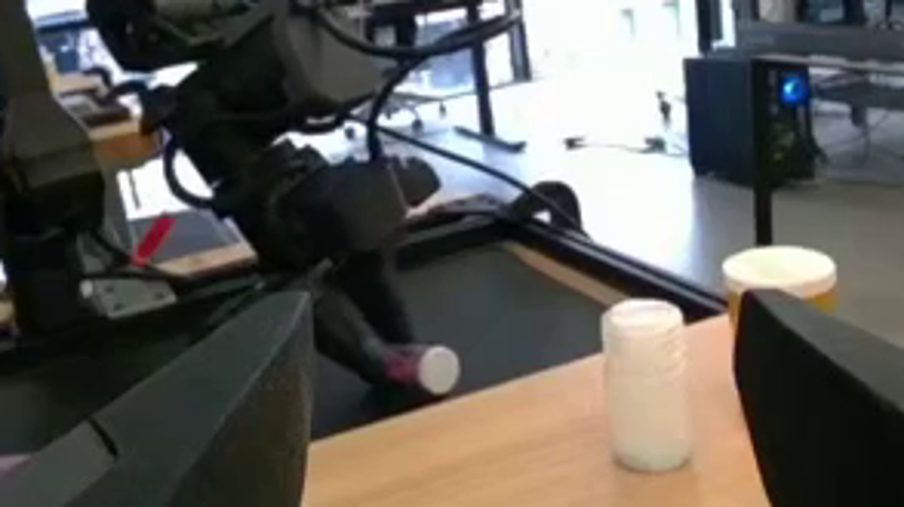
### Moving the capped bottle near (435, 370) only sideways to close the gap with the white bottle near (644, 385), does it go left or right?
right

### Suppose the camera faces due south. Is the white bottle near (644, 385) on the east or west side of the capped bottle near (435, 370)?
west

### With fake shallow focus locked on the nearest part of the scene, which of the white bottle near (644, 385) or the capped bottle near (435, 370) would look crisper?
the white bottle

